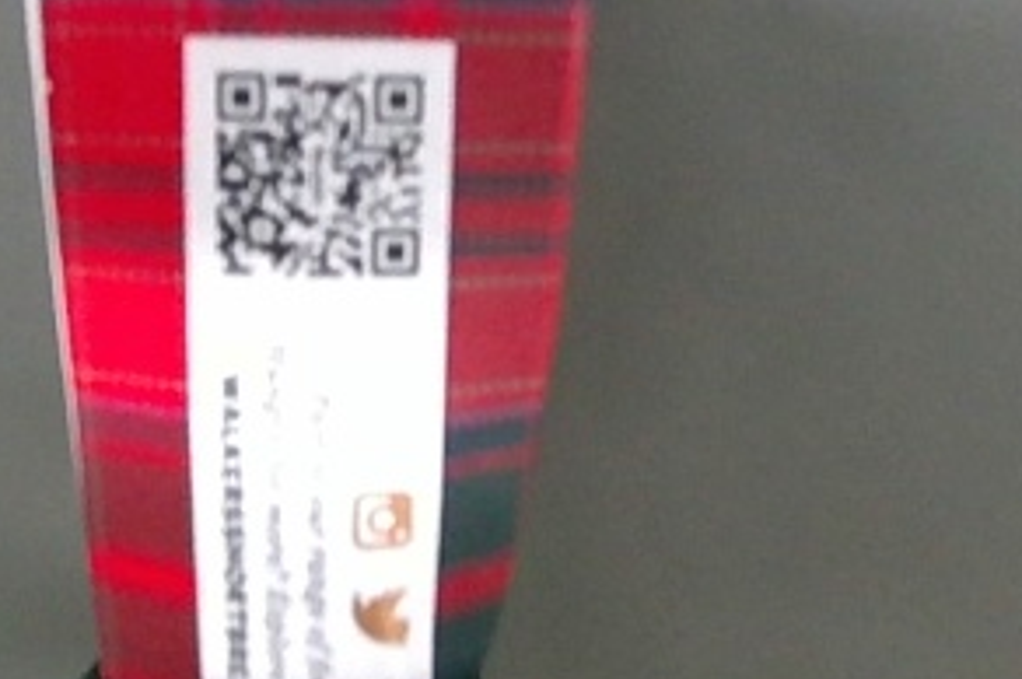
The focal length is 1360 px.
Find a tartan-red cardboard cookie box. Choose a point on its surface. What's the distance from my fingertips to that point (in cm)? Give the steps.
Where the fingertips would meet: pixel (283, 617), depth: about 16.3 cm
Tartan-red cardboard cookie box: pixel (327, 344), depth: about 10.5 cm
Ahead = object depth - fingertip depth = 10.5 - 16.3 = -5.8 cm
Right of the fingertips: about 0.8 cm
Down from the fingertips: about -4.0 cm
Straight-line distance = sqrt(ahead^2 + right^2 + down^2) = sqrt((-5.8)^2 + 0.8^2 + (-4.0)^2) = 7.1 cm
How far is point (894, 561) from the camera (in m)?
0.34
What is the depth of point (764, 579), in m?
0.35
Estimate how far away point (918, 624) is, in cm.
35.2
